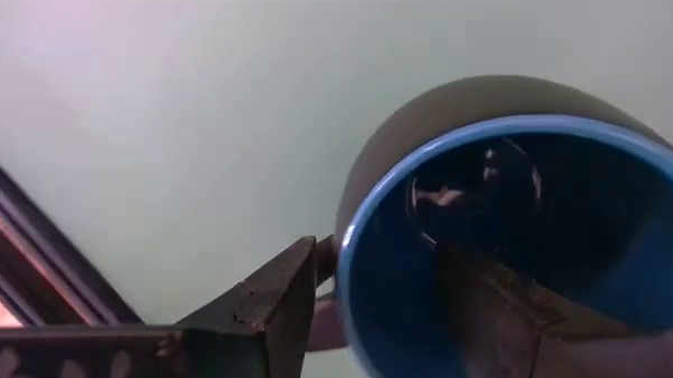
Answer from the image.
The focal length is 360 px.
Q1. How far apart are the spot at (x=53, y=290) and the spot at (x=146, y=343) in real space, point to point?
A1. 0.273 m

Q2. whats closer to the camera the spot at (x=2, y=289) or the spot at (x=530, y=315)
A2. the spot at (x=530, y=315)

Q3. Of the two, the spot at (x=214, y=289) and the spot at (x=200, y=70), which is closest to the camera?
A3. the spot at (x=200, y=70)

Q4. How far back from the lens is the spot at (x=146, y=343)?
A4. 0.035 m

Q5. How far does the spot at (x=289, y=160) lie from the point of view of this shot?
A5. 0.195 m

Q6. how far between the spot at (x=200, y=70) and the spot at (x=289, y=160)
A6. 0.068 m

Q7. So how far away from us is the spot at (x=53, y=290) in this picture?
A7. 0.242 m

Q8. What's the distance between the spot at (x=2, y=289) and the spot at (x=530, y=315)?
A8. 0.329 m

